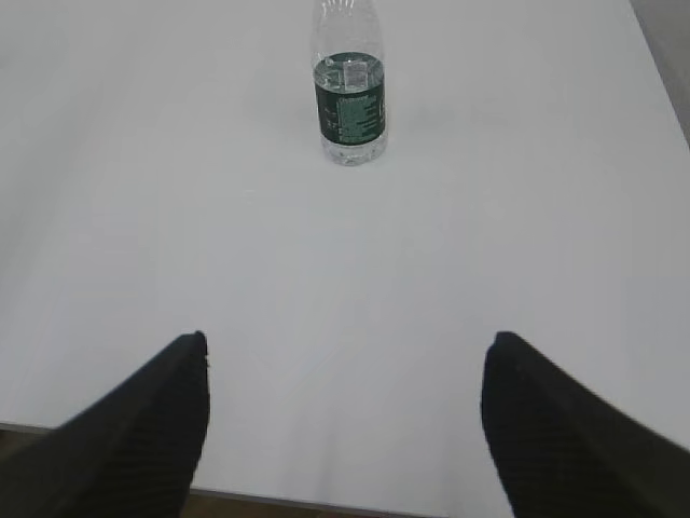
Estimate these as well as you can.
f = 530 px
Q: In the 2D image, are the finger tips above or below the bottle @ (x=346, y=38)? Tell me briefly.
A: In the 2D image, the finger tips are below the bottle @ (x=346, y=38).
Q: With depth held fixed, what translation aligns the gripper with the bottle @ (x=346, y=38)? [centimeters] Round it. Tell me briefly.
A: The offset is 1cm right and 5cm up.
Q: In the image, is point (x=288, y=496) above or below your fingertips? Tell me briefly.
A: Point (x=288, y=496) appears below the fingertips in the image.
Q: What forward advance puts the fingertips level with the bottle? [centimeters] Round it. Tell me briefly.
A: It's 33cm.
